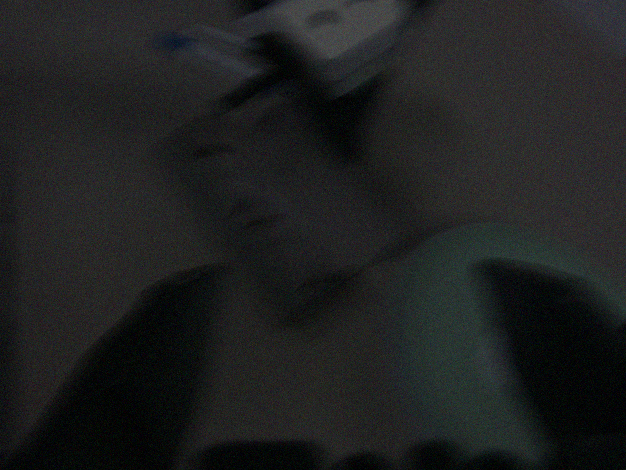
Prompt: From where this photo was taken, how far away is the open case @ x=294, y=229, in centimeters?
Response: 25.5 centimeters

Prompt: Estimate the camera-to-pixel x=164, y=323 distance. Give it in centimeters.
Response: 6.9 centimeters

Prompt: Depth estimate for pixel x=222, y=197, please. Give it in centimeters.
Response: 26.0 centimeters

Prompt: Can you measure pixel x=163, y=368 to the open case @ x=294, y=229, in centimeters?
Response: 19.1 centimeters

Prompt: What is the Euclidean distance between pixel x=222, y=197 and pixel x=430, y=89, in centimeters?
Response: 25.9 centimeters

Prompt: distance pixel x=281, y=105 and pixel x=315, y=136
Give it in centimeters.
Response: 3.9 centimeters

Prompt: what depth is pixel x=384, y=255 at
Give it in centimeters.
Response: 26.8 centimeters

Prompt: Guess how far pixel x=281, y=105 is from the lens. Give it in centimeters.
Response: 30.0 centimeters

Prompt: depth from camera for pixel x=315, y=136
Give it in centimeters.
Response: 29.3 centimeters

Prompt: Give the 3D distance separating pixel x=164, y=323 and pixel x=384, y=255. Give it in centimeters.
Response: 21.4 centimeters

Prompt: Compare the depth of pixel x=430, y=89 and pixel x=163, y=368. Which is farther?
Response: pixel x=430, y=89

